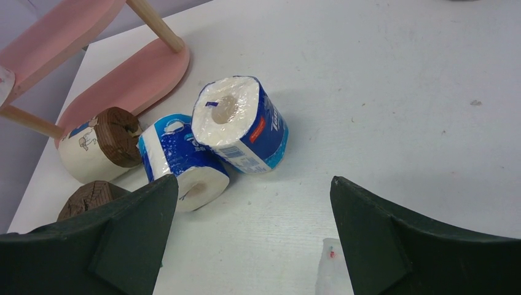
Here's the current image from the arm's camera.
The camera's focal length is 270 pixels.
the roll seen at (239, 126) left/right of gripper:
left
the roll seen at (239, 126) approach depth from the gripper tips:
0.142 m
